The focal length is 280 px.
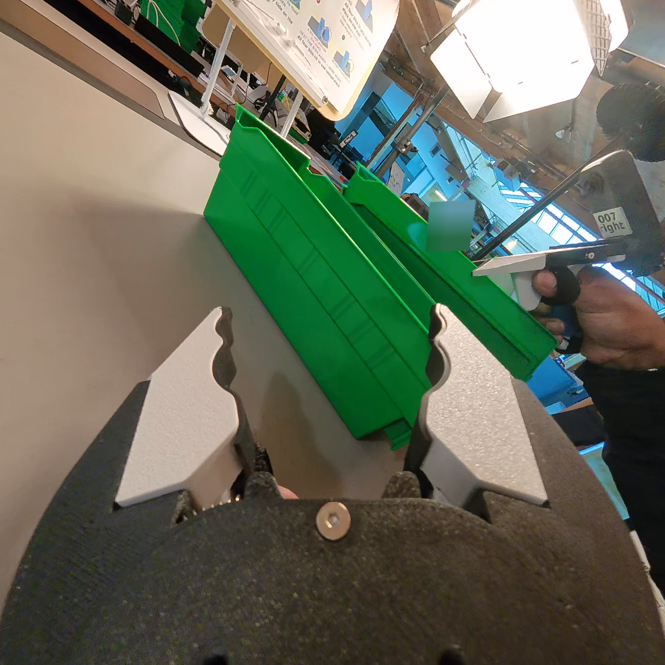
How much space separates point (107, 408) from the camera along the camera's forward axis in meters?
0.124

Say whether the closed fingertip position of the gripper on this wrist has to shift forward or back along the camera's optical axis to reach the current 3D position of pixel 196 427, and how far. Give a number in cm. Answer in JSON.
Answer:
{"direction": "back", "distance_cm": 8.1}

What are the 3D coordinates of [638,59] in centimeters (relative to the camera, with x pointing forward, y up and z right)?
(259.6, 253.8, 284.7)

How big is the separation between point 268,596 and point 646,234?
1.379ft

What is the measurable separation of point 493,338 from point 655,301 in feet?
22.210

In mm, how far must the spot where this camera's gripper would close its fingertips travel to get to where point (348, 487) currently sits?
127

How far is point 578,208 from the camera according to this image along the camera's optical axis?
492.5 centimetres

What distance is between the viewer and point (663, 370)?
0.910 ft

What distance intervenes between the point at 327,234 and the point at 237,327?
9.7 centimetres

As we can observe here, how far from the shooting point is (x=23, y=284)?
133 mm

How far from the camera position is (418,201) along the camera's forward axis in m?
1.975

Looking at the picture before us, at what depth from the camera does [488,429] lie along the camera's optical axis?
0.233ft

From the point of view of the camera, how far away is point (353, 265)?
194mm

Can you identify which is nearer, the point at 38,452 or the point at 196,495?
the point at 196,495

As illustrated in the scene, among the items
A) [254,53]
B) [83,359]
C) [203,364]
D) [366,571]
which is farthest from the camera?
[254,53]

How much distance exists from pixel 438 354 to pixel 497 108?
2.843ft

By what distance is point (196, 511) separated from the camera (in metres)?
0.063

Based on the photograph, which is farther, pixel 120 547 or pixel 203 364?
pixel 203 364

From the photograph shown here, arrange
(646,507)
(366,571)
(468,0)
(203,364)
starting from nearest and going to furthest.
(366,571), (203,364), (646,507), (468,0)

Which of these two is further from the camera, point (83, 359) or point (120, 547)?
point (83, 359)

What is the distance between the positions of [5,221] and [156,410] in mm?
162

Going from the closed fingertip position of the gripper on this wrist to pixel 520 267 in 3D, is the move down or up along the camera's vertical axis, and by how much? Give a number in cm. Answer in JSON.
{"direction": "up", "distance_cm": 4.7}

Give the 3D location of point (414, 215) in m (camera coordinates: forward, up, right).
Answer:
(0.307, 0.129, 0.090)

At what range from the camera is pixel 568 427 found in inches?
45.89

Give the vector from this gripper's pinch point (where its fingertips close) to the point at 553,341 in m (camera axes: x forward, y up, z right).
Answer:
(0.111, -0.024, 0.209)

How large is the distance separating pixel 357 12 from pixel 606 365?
66.0 cm

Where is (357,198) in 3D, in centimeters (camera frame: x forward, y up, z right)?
(31.9, 15.3, 2.9)
